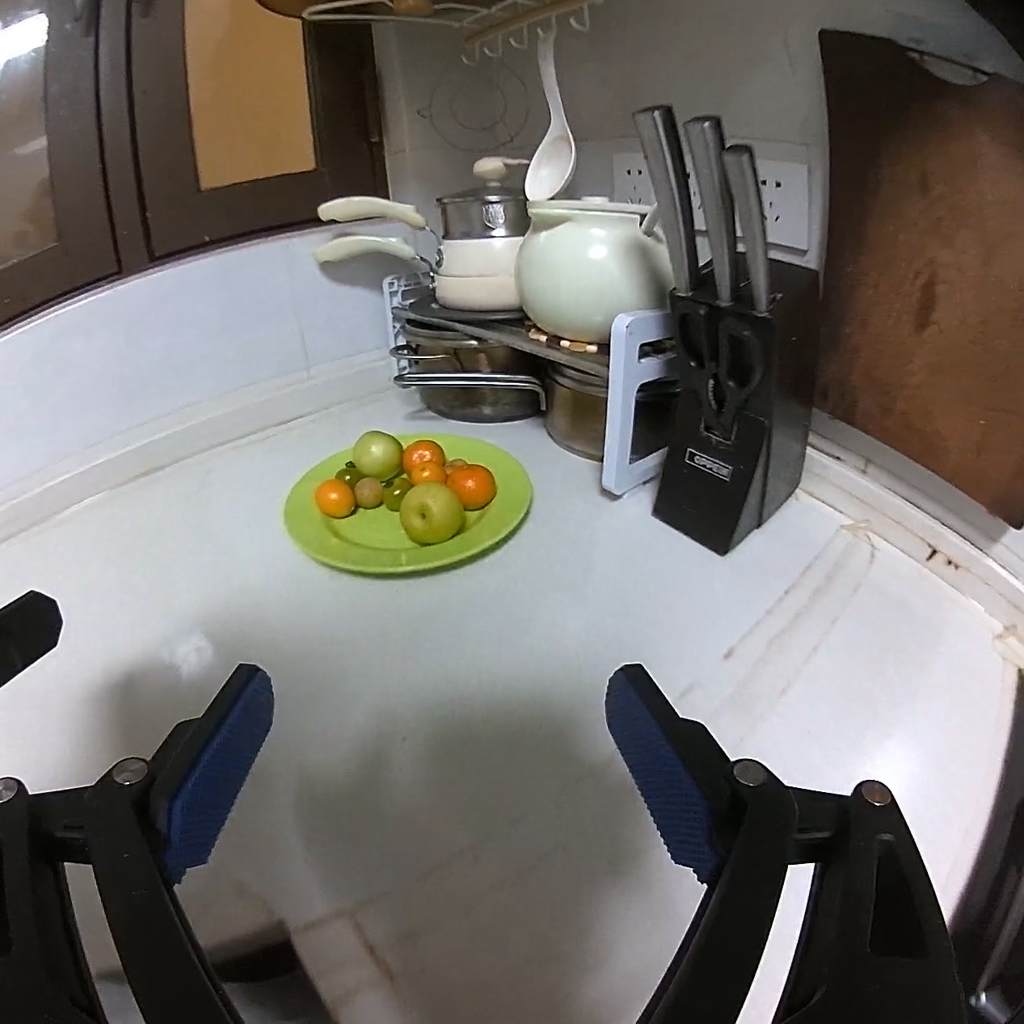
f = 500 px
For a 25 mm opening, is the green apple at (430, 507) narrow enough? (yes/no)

no

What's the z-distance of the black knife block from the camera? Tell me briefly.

Maybe 346 mm.

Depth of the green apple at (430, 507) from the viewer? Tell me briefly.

377 mm, roughly.

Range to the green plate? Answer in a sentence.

I'd say 409 mm.

